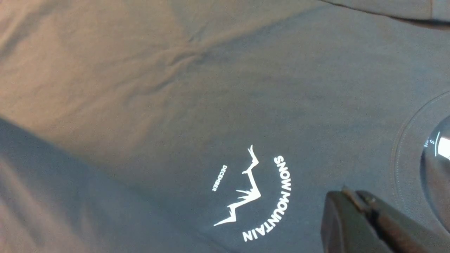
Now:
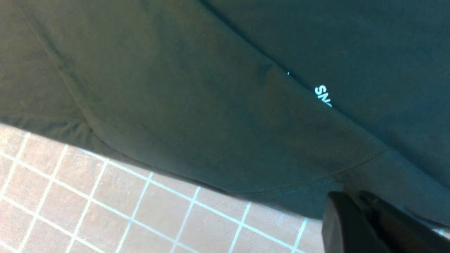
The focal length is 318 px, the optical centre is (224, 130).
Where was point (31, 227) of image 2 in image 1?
out of view
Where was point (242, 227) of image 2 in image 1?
out of view
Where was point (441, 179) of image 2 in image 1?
hidden
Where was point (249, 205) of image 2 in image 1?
out of view
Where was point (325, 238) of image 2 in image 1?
on the gripper
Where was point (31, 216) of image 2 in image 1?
out of view
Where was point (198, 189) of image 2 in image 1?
out of view
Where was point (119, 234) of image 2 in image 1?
out of view
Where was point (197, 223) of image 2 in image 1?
out of view
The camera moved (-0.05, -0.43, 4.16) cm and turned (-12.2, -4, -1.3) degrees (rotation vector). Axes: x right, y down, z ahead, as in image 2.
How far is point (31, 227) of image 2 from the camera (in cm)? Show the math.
Same point in image 1: out of view, so can't triangulate
Depth ≈ 32.7 cm
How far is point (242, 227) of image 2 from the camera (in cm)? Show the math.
Same point in image 1: out of view, so can't triangulate
Depth ≈ 28.5 cm
